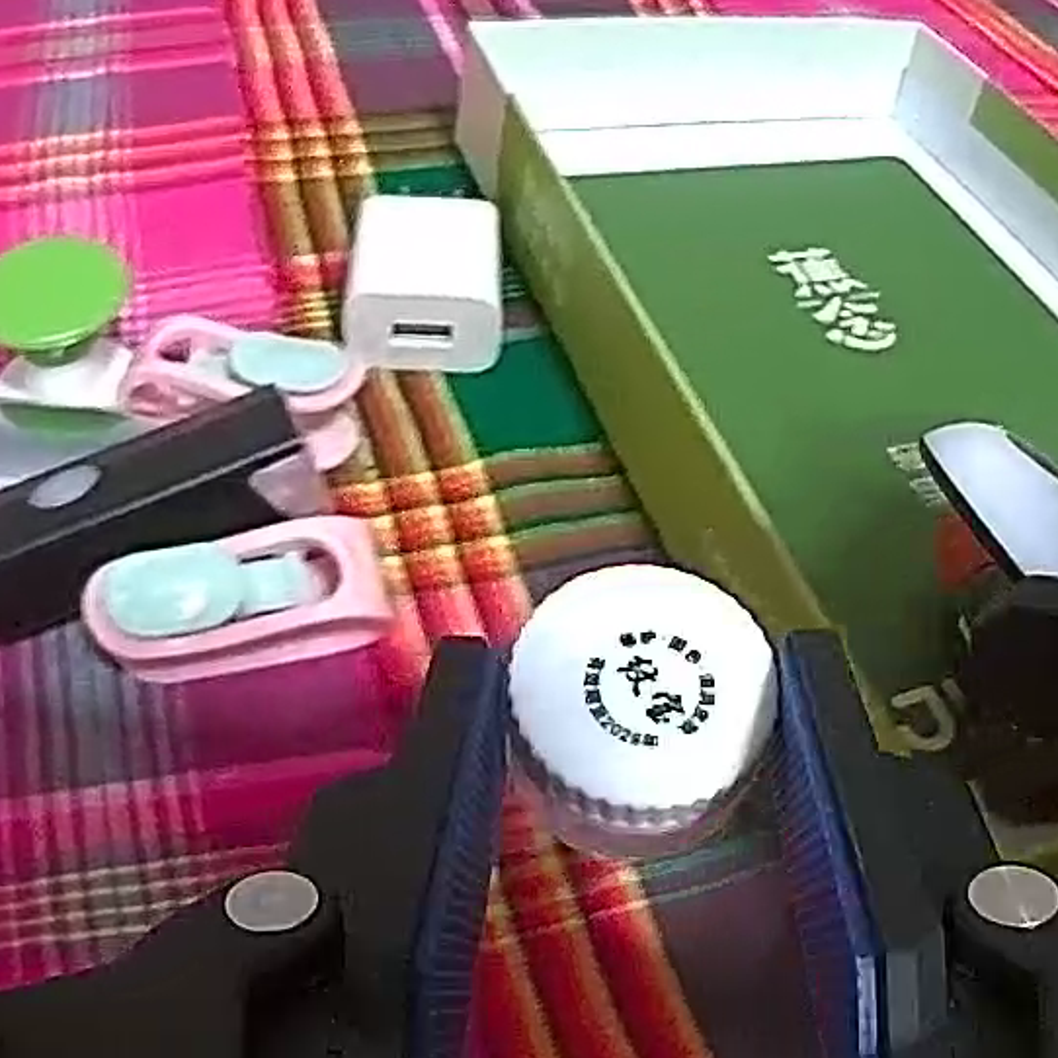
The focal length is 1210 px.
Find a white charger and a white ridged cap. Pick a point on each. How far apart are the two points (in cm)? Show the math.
White charger: pixel (428, 252), depth: about 25.7 cm
White ridged cap: pixel (645, 691), depth: about 11.3 cm
Difference across the image: about 7.1 cm
Depth difference = 25.7 - 11.3 = 14.4 cm
Total distance = sqrt(difference across the image^2 + depth difference^2) = sqrt(7.1^2 + 14.4^2) = 16.1 cm
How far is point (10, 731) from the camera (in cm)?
17.4
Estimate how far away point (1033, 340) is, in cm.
29.1
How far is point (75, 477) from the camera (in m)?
0.187
